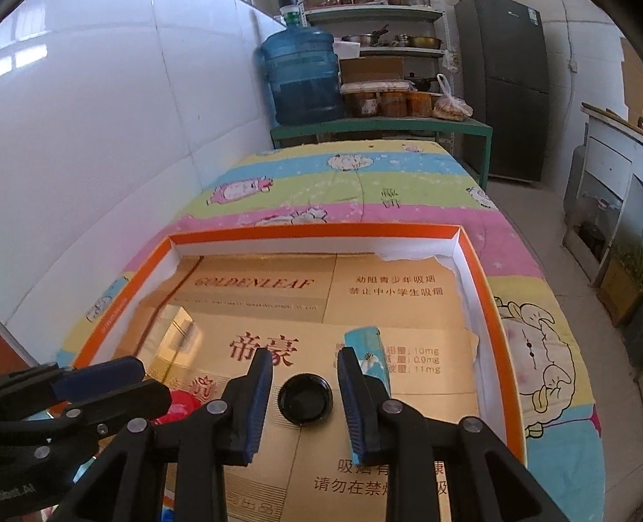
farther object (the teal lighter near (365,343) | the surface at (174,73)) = the surface at (174,73)
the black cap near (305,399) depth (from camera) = 13.3 cm
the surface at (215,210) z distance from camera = 38.4 cm
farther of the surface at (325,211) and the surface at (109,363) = the surface at (325,211)
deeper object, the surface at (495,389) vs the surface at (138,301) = the surface at (138,301)
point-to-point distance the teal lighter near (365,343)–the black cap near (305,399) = 4.7 cm
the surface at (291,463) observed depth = 11.1 cm
